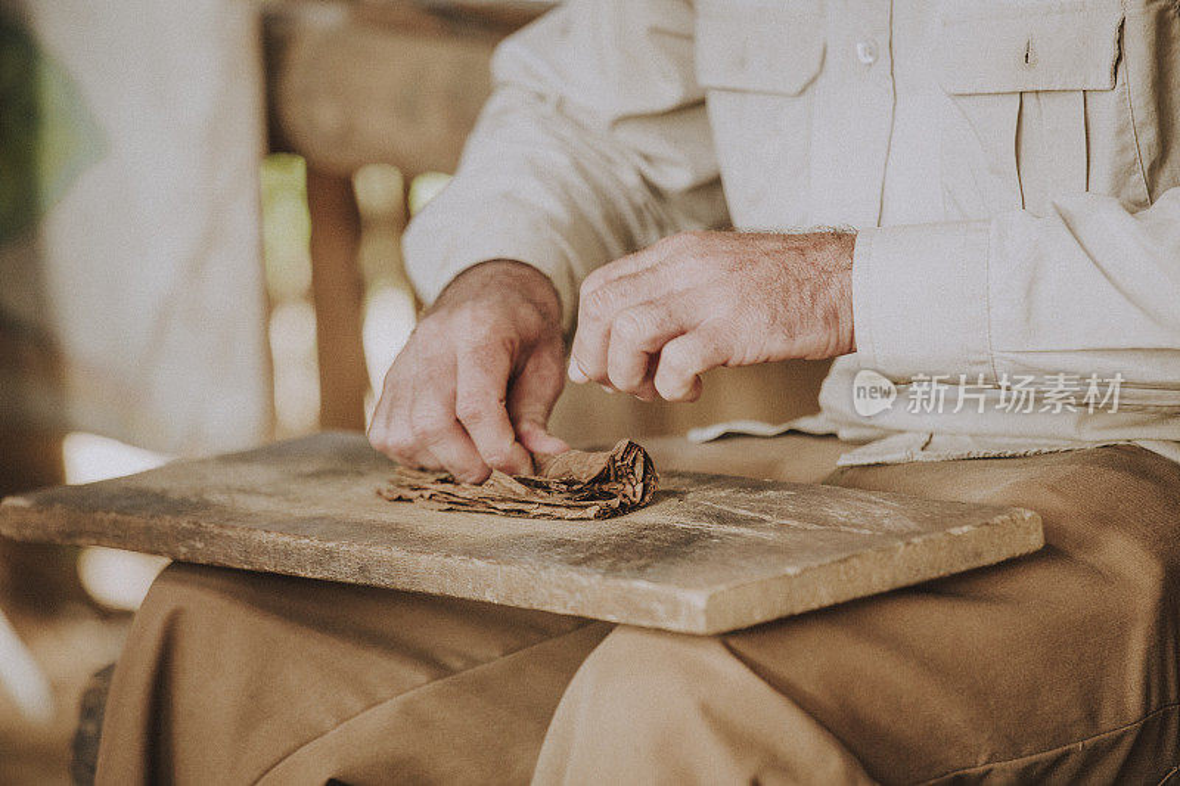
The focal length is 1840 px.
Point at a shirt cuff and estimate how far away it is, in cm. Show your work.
Pixel: (484, 244)
Edges: (403, 235), (573, 260)
Size in pixels = √((573 − 403)² + (260 − 235)²) = 172 px
True size ≈ 8.8 cm
Distance from the camera = focal length × true size ÷ size in pixels = 1840 × 8.8 ÷ 172 = 94.1 cm
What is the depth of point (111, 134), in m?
1.269
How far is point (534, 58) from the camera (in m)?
1.036
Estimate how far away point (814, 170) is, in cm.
87.6
